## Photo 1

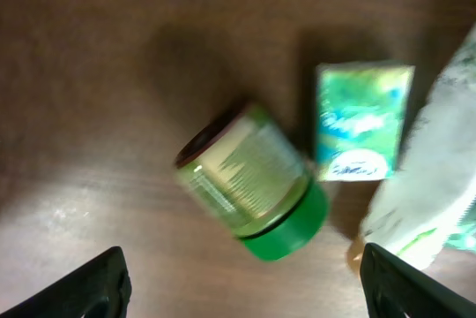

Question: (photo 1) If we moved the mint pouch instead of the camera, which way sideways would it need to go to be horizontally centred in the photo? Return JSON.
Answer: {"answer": "left"}

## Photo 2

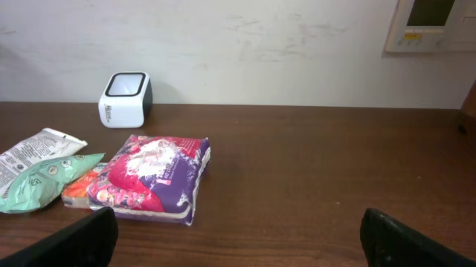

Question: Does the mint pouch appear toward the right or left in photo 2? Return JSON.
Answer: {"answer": "left"}

